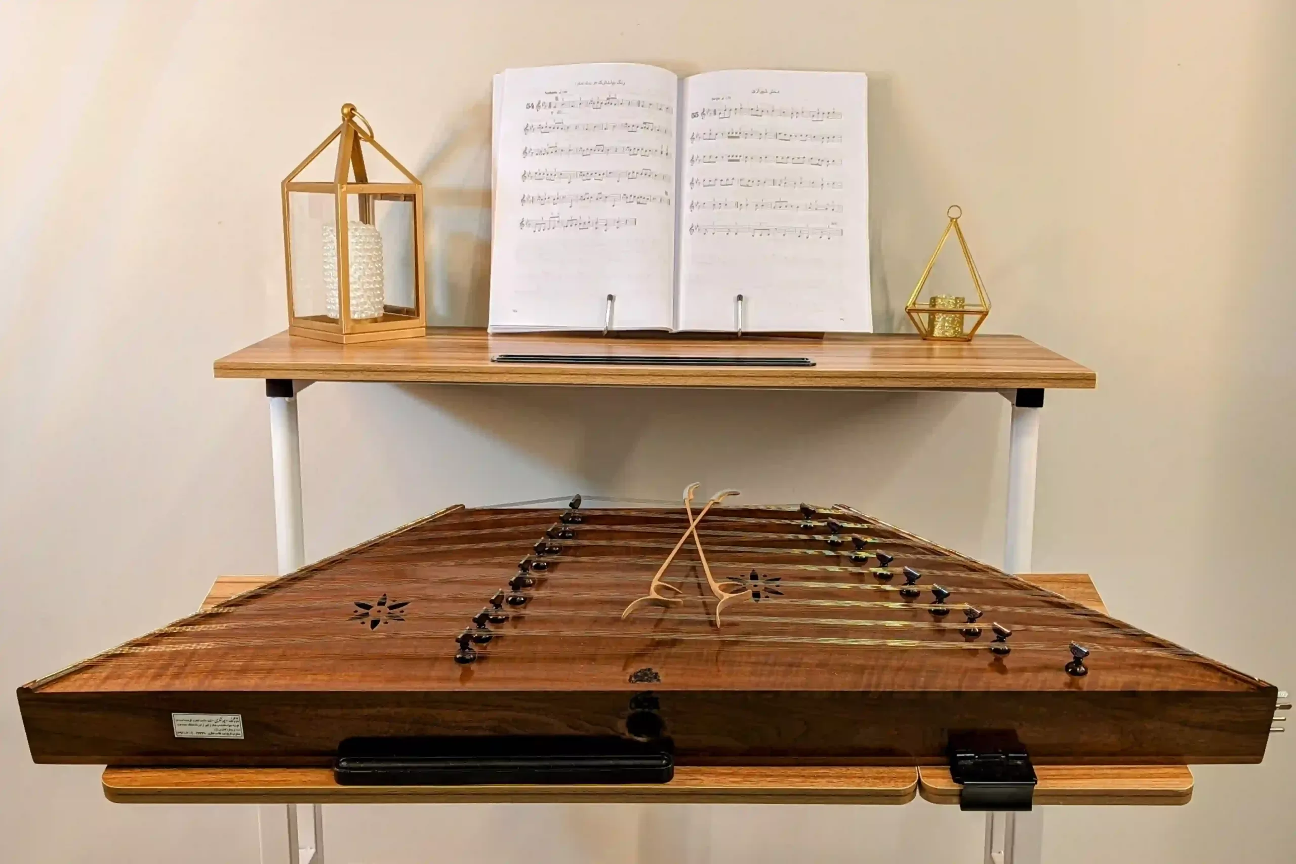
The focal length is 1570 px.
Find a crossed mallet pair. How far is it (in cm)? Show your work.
Position in the image: (717, 587)
Edge pixels: (677, 605), (721, 490)
Size in pixels = √((721 − 677)² + (605 − 490)²) = 123 px
Actual size ≈ 11.2 cm
Depth = focal length × actual size / size in pixels = 1570 × 11.2 / 123 = 143.0 cm
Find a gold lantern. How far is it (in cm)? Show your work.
Position in the image: (360, 251)
Edge pixels: (348, 104), (360, 339)
Size in pixels = √((360 − 348)² + (339 − 104)²) = 235 px
Actual size ≈ 26.2 cm
Depth = focal length × actual size / size in pixels = 1570 × 26.2 / 235 = 175.0 cm
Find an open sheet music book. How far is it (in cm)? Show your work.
Position in the image: (679, 201)
Edge pixels: (495, 196), (866, 204)
Size in pixels = √((866 − 495)² + (204 − 196)²) = 371 px
Actual size ≈ 41.1 cm
Depth = focal length × actual size / size in pixels = 1570 × 41.1 / 371 = 173.9 cm
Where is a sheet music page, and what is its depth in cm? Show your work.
Position in the image: (583, 196)
Edge pixels: (575, 328), (591, 64)
Size in pixels = √((591 − 575)² + (328 − 64)²) = 264 px
Actual size ≈ 29.3 cm
Depth = focal length × actual size / size in pixels = 1570 × 29.3 / 264 = 174.2 cm
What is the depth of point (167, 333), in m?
1.897
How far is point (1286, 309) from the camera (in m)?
1.862
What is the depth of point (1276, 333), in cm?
187.0
